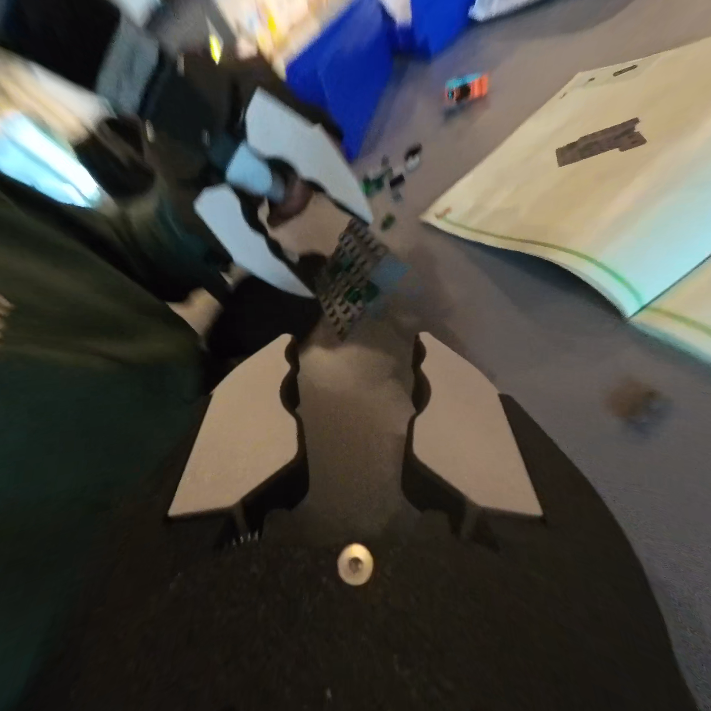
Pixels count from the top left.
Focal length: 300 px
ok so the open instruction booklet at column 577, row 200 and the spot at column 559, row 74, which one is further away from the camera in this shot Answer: spot at column 559, row 74
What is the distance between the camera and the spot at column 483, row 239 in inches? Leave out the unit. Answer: 8.3
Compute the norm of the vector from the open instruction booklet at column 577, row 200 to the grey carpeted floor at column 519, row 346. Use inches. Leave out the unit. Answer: 3.7
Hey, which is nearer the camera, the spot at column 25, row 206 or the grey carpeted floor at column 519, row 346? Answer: grey carpeted floor at column 519, row 346
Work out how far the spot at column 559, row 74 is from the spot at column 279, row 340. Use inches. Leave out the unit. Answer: 14.3
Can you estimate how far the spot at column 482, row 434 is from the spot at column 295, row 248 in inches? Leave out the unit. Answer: 14.9
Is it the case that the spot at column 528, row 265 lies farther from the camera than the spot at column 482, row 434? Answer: Yes.
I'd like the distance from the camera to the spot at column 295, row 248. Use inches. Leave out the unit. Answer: 15.7
